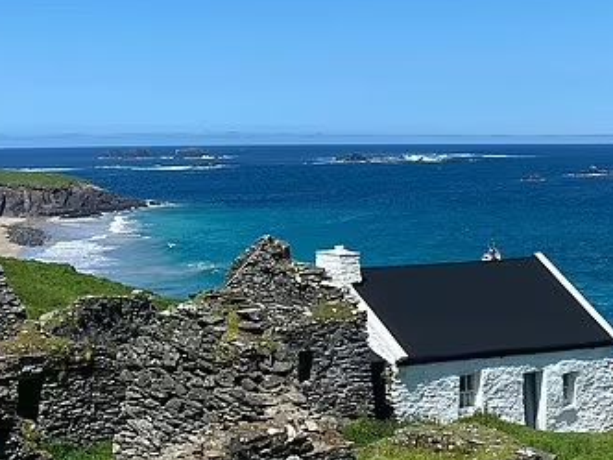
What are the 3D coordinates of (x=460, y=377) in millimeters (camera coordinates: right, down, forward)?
(5657, 5475, 37429)

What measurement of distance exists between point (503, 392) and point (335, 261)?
7978 mm

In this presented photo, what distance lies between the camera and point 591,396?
134 ft

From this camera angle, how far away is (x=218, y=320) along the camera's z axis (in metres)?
18.0

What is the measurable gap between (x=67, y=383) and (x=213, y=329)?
7.01 m

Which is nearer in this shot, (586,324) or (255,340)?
(255,340)

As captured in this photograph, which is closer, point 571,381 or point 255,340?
point 255,340

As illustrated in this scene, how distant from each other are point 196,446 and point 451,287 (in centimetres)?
2635

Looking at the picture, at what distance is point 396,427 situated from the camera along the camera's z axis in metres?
32.8

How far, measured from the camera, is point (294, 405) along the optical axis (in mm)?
17710

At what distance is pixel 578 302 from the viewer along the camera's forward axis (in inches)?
1692

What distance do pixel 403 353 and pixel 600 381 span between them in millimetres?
9840

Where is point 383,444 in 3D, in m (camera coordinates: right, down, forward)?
(1.87, 5.31, 24.86)

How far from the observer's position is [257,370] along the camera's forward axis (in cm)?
1773

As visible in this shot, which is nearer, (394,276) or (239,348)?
(239,348)

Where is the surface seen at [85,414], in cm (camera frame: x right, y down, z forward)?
(-538, 452, 2377)

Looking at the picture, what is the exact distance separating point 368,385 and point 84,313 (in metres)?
11.2

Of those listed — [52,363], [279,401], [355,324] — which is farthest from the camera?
[355,324]

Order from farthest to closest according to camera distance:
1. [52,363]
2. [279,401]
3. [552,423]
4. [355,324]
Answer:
1. [552,423]
2. [355,324]
3. [52,363]
4. [279,401]

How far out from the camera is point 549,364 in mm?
39536

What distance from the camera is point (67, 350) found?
23360 mm

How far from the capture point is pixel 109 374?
2424 cm

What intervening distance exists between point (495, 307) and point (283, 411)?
2499 cm
